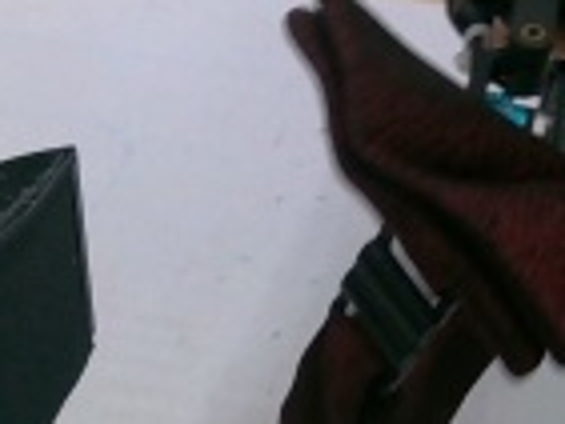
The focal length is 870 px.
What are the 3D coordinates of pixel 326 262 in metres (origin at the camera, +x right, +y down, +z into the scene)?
(0.019, 0.021, 0.368)

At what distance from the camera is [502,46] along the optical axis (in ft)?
0.643

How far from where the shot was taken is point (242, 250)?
374 mm

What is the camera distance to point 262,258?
370 mm

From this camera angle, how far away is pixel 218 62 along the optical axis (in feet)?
1.648

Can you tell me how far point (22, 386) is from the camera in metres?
0.082

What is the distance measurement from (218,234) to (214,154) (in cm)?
6.1

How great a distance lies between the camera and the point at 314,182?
0.413m

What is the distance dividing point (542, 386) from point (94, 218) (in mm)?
202

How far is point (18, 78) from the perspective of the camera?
1.594 feet

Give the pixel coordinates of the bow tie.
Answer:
(474, 250)

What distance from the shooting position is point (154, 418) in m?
0.304

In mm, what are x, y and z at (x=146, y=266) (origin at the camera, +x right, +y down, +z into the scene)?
(-56, 22, 365)

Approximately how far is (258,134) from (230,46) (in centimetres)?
9.7
